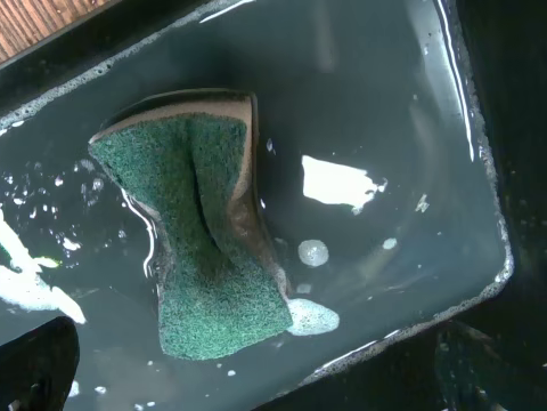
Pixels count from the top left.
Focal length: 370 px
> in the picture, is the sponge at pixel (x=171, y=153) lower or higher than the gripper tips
higher
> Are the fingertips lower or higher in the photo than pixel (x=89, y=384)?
higher
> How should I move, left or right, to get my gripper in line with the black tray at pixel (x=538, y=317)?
right
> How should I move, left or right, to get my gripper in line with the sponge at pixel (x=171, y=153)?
left
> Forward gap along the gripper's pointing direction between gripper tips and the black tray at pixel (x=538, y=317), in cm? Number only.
5.4
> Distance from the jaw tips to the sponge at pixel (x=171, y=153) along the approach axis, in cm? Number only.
3.4
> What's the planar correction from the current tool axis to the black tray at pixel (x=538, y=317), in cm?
12.5 to the right, 4.3 down
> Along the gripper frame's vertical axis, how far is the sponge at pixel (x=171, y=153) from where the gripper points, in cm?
3.8 up
